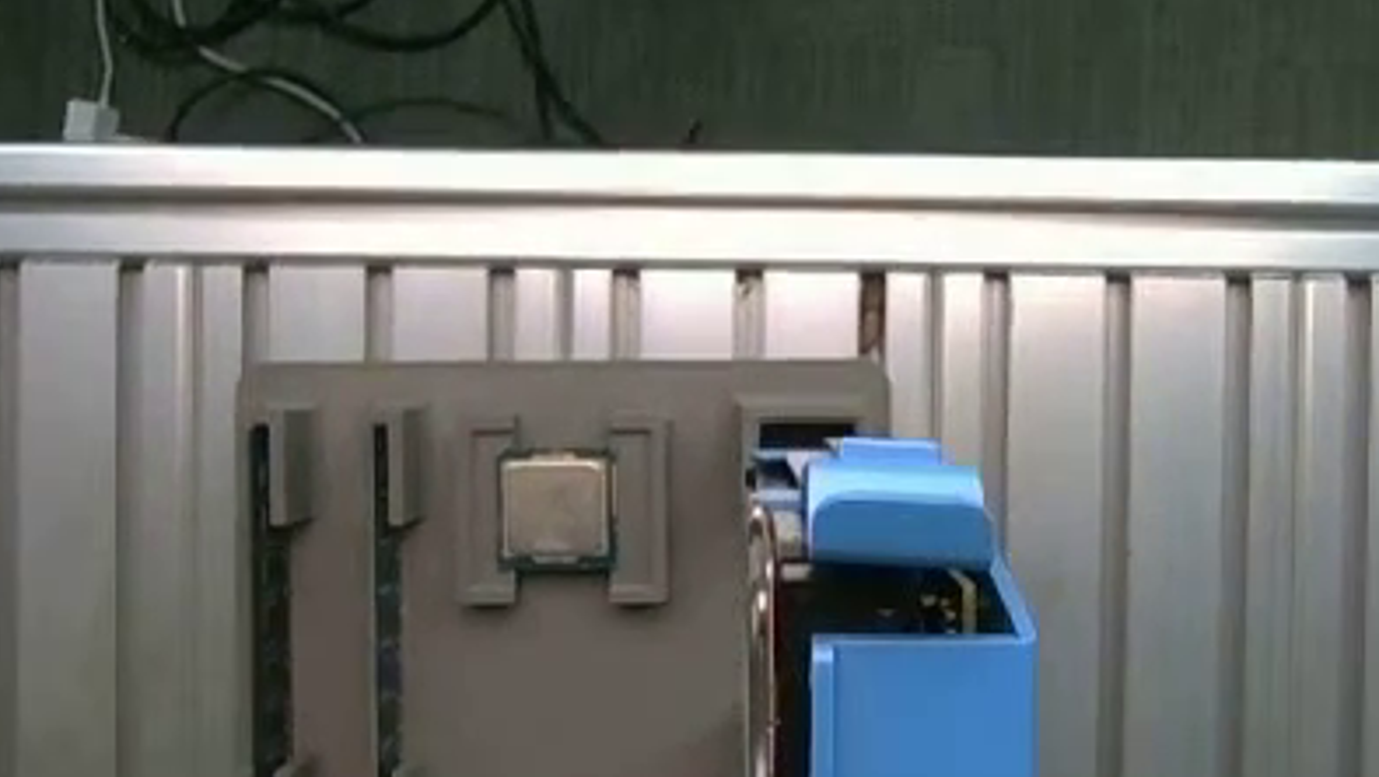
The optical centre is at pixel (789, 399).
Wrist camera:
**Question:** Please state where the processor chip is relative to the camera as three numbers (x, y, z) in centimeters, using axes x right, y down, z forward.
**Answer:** (-7.3, 3.5, 42.7)

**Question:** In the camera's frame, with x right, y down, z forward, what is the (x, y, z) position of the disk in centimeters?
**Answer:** (1.1, 2.8, 11.4)

